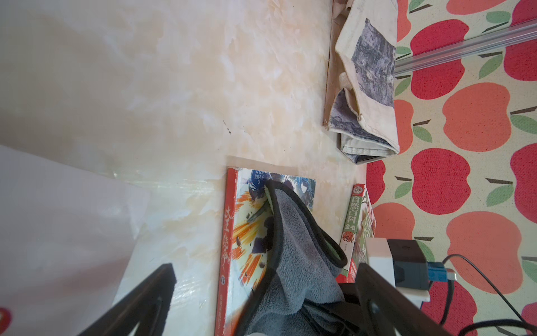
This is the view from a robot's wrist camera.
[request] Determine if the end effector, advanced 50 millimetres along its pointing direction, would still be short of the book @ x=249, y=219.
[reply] Yes
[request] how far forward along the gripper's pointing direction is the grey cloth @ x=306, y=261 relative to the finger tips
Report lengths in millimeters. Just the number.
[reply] 70
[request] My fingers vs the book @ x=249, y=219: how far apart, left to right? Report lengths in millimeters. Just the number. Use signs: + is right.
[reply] -17
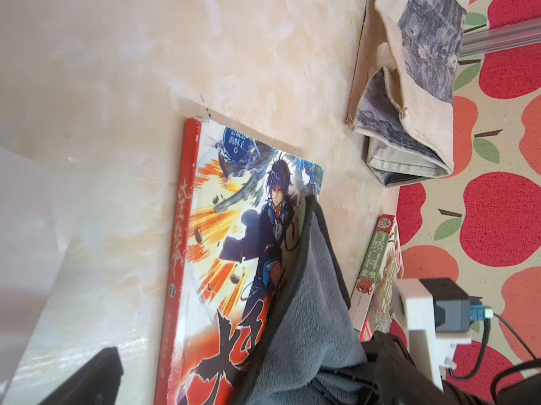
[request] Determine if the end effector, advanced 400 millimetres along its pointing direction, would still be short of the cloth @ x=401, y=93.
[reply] No
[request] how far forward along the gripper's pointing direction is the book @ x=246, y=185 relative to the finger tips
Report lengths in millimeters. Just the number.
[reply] 113
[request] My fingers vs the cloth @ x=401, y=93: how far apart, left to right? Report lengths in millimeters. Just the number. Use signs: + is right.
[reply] 174
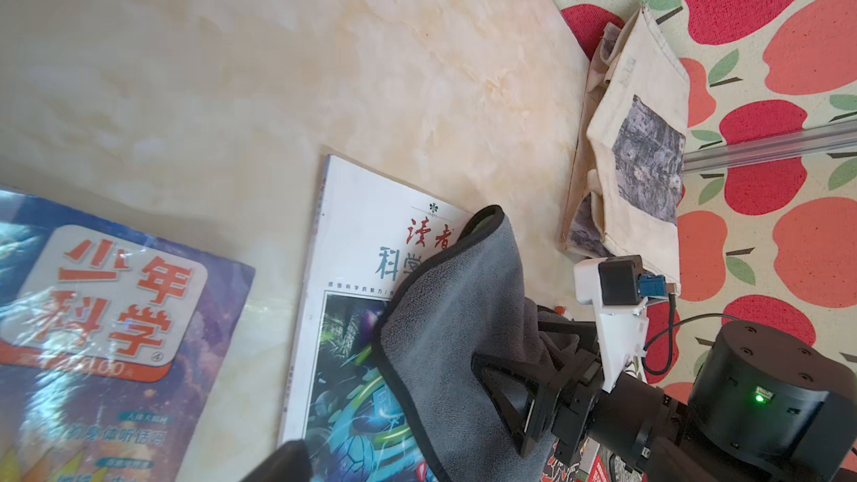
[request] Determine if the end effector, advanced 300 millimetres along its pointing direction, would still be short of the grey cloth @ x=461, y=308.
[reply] No
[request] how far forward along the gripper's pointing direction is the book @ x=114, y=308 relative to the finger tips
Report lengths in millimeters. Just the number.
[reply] 62
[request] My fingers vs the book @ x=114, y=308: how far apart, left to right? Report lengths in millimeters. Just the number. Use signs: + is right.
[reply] -156
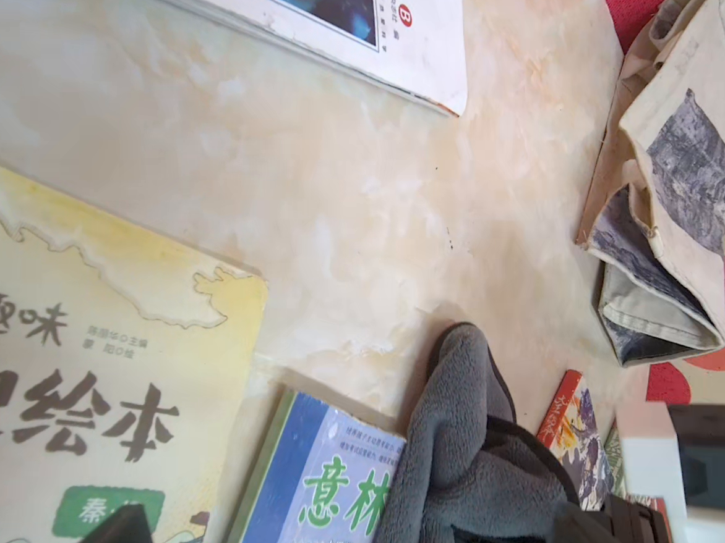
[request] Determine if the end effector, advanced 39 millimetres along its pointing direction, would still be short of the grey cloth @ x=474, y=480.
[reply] Yes
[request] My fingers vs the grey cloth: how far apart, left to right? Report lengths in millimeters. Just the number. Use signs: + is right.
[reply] 65
